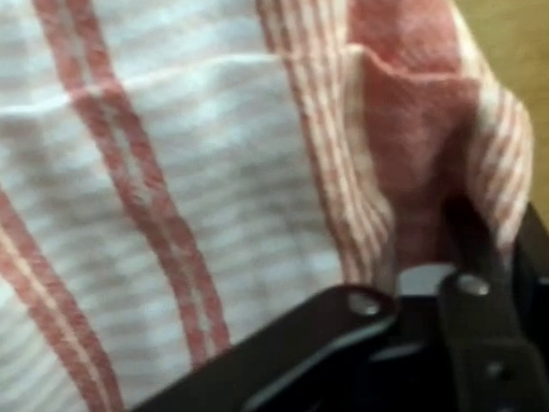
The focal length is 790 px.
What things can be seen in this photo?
A striped cloth, a black gripper and a tan surface
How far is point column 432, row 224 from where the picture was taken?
around 6.2 inches
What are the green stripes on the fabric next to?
The stripes are red, not green; they are next to white areas
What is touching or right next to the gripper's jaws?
A striped cloth
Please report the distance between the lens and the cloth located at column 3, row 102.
around 5.7 inches
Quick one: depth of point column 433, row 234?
around 6.2 inches
